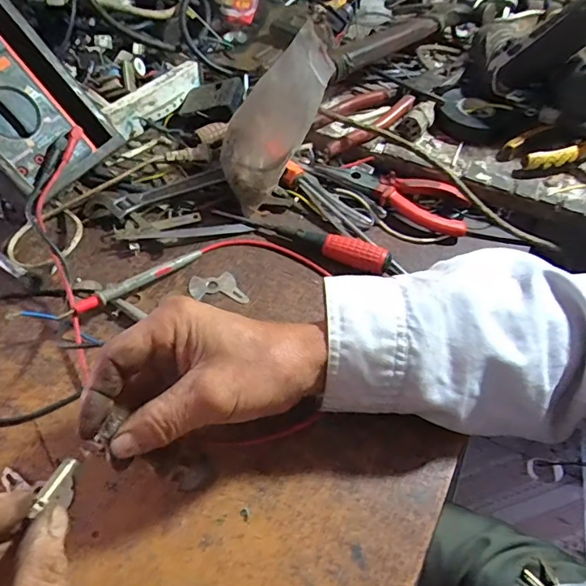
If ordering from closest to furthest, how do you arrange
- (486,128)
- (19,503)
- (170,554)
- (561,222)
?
1. (19,503)
2. (170,554)
3. (561,222)
4. (486,128)

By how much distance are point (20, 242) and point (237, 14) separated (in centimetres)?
36.7

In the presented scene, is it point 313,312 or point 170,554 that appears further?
point 313,312

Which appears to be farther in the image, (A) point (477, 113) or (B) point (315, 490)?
(A) point (477, 113)

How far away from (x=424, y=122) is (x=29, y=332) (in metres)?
0.406

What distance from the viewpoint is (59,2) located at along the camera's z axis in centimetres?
51.4

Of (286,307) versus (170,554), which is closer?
(170,554)

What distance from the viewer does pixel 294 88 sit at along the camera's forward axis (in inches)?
16.43

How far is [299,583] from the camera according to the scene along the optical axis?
0.930 ft

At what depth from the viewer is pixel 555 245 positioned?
0.454m

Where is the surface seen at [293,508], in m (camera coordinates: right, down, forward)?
(0.000, 0.135, 0.308)

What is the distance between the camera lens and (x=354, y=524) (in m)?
0.303

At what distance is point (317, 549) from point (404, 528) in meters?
0.055

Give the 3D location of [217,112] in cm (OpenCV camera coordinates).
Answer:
(-7.9, -18.8, 50.7)

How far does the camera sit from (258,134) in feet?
1.470

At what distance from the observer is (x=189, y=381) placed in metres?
0.268

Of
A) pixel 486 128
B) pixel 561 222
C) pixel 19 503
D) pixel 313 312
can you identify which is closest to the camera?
pixel 19 503

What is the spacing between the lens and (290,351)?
28.3cm

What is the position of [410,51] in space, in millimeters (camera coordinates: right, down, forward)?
(147, -302, 606)

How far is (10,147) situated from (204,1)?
323mm

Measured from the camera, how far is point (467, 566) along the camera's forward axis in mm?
531

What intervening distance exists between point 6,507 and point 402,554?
217 mm

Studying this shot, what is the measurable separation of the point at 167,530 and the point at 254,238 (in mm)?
246
